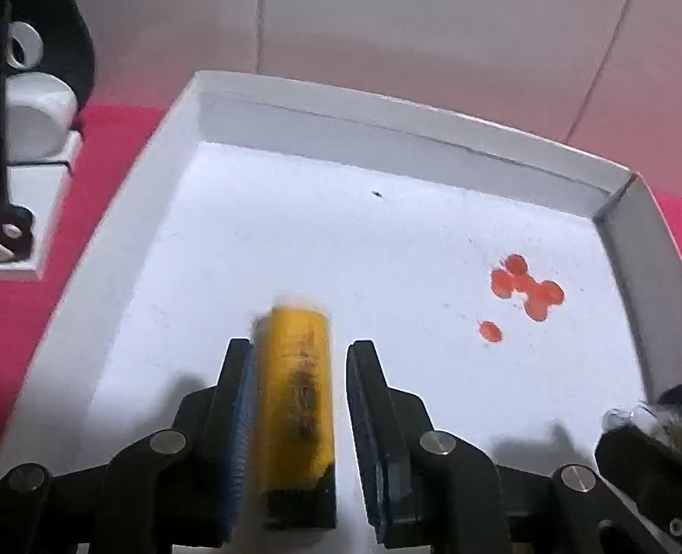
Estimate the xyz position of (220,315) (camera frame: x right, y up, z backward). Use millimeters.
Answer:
(-47, -15, -178)

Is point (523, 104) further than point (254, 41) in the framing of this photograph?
Yes

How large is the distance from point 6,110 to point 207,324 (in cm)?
12.6

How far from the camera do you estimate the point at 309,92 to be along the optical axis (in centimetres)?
21.4

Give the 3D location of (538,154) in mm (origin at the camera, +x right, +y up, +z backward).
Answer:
(107, 64, -230)

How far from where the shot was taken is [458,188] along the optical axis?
9.71 inches

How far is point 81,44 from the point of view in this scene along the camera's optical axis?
0.585 feet

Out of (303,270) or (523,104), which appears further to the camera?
(523,104)

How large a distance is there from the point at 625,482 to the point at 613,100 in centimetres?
23.0

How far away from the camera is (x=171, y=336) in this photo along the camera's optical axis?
0.554 feet

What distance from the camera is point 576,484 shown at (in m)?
0.069

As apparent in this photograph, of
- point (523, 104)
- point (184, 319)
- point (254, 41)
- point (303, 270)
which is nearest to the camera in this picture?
point (184, 319)

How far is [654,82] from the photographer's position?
0.227 metres

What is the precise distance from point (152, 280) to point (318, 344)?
75 millimetres

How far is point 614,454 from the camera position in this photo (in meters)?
0.113

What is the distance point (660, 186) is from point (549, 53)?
155mm

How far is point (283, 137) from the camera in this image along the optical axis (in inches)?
9.08
